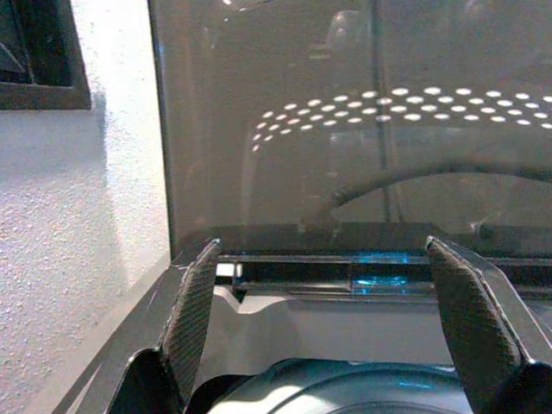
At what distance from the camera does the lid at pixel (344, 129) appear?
~287 mm
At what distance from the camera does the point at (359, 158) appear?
~293 mm
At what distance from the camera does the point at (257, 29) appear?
~272 mm
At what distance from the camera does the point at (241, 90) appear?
~284 mm
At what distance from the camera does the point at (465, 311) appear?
~85 mm
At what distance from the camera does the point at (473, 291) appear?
~82 mm
